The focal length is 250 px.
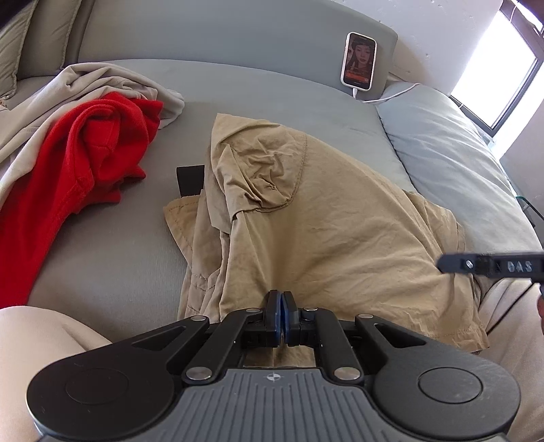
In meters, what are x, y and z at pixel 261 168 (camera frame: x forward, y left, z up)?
(0.179, 0.011, 0.051)

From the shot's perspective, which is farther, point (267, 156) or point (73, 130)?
point (267, 156)

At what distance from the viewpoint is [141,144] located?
0.599 feet

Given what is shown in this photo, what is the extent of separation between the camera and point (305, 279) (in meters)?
0.169

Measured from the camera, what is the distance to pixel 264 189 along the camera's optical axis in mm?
172

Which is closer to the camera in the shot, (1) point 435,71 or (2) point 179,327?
(2) point 179,327

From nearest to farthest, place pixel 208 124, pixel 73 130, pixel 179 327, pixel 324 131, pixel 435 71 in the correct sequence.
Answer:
pixel 179 327, pixel 73 130, pixel 208 124, pixel 324 131, pixel 435 71

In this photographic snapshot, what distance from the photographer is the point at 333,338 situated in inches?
3.06

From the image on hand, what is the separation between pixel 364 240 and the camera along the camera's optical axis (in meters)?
0.180

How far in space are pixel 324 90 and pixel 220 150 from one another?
463mm

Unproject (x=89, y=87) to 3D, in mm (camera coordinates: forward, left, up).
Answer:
(142, 157, 127)

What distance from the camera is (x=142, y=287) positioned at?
156 mm

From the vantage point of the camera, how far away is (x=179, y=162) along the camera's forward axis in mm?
254

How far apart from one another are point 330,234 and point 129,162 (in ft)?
0.548

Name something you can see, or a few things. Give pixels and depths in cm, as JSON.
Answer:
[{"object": "grey sofa seat", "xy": [272, 99], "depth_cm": 41.2}, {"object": "red garment", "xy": [85, 163], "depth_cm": 13.0}, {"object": "crumpled tan garment", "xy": [323, 217], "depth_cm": 18.2}, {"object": "phone", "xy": [358, 61], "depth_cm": 50.3}]

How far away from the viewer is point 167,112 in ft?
0.921

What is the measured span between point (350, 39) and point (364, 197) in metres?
0.561

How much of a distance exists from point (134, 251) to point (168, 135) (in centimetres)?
18.2
